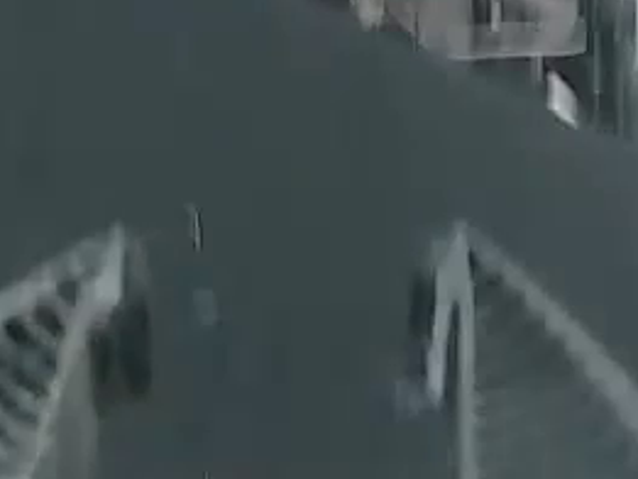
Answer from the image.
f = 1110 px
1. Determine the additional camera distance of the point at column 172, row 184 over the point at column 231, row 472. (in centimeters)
5.5 centimetres
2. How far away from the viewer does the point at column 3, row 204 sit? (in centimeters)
39.1 centimetres
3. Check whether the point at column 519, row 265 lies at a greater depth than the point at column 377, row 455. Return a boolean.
True
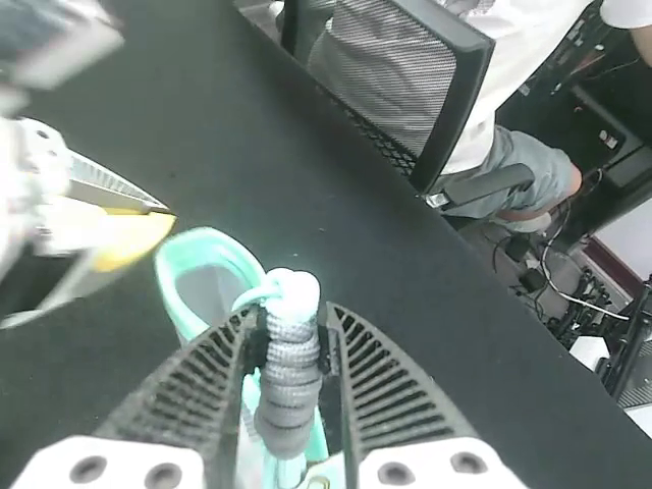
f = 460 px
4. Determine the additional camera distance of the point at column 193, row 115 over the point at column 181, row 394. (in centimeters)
42.6 centimetres
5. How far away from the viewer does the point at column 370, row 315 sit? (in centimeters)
45.5 centimetres
